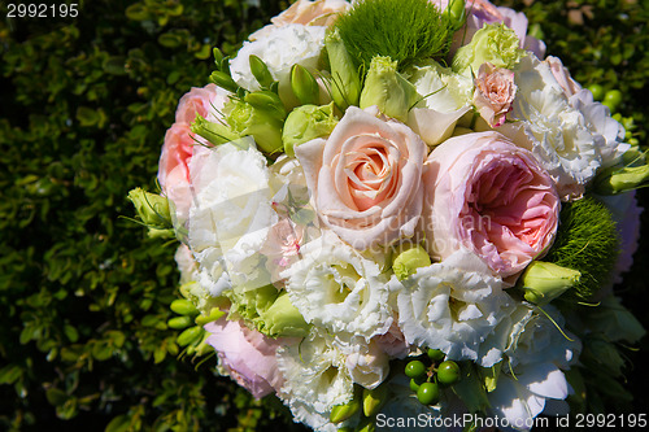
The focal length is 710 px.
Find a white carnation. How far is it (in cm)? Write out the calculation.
Location: (230, 216)
Edge pixels: (227, 287), (229, 144)
Size in the image = √((229 - 227)² + (287 - 144)²) = 143 px
Actual size ≈ 7.2 cm
Depth = focal length × actual size / size in the image = 710 × 7.2 / 143 = 35.7 cm
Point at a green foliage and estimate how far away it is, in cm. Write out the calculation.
Location: (586, 245)
Edge pixels: (584, 197), (588, 299)
Size in the image = √((588 - 584)² + (299 - 197)²) = 102 px
Actual size ≈ 5.4 cm
Depth = focal length × actual size / size in the image = 710 × 5.4 / 102 = 37.6 cm
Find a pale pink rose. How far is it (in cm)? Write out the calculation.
Location: (488, 203)
Edge pixels: (431, 152), (544, 252)
Size in the image = √((544 - 431)² + (252 - 152)²) = 151 px
Actual size ≈ 7.5 cm
Depth = focal length × actual size / size in the image = 710 × 7.5 / 151 = 35.3 cm
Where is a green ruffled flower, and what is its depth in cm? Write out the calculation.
Location: (489, 49)
Edge pixels: (453, 62), (518, 39)
Size in the image = √((518 - 453)² + (62 - 39)²) = 69 px
Actual size ≈ 3.7 cm
Depth = focal length × actual size / size in the image = 710 × 3.7 / 69 = 38.1 cm
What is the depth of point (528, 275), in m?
0.36
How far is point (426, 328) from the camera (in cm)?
34.1
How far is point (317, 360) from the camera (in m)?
0.38
